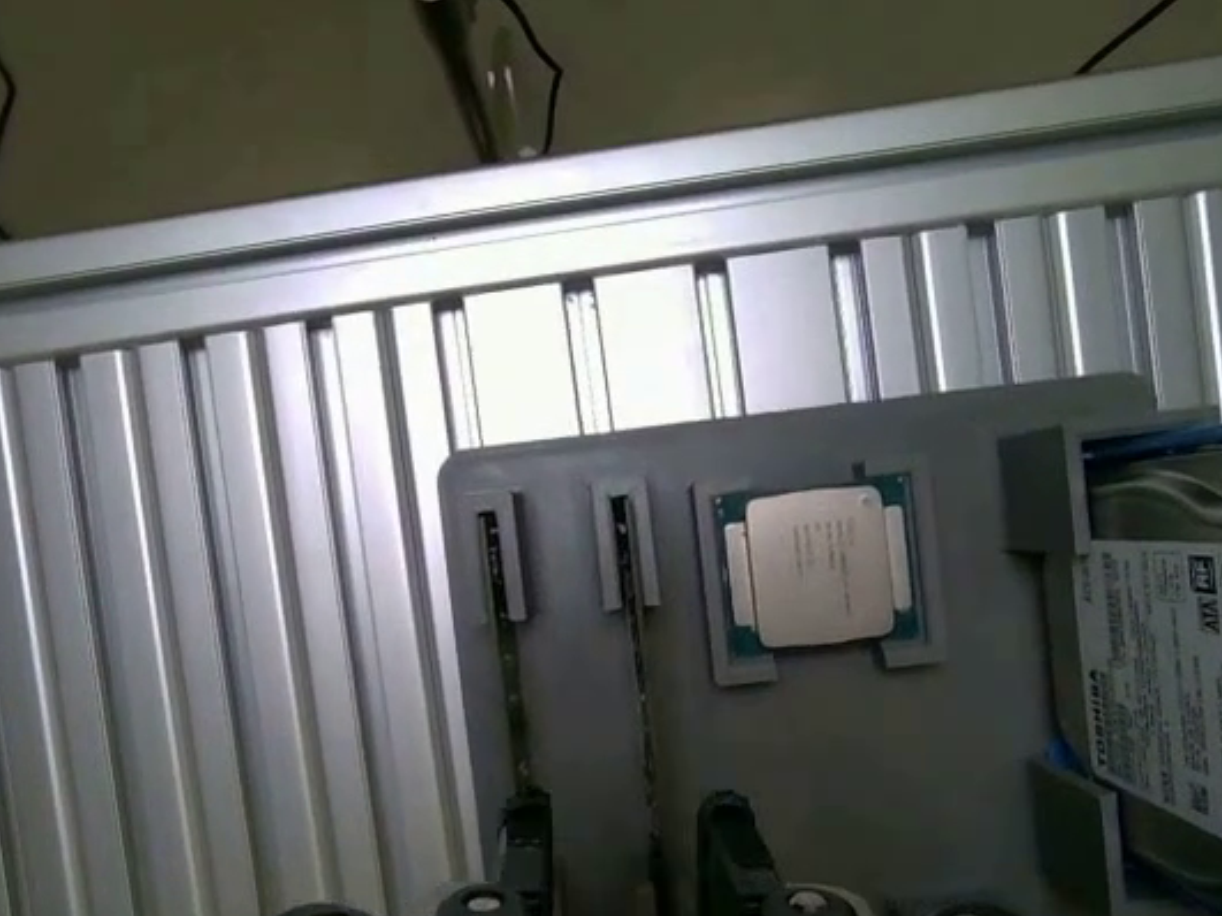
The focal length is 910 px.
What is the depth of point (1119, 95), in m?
0.26
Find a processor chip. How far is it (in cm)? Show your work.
Pixel: (815, 544)
Edge pixels: (810, 490), (829, 643)
Span in pixels = √((829 − 810)² + (643 − 490)²) = 154 px
Real span ≈ 4.2 cm
Distance = focal length × real span ÷ span in pixels = 910 × 4.2 ÷ 154 = 24.8 cm
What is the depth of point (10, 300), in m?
0.28
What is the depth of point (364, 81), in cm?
106.3
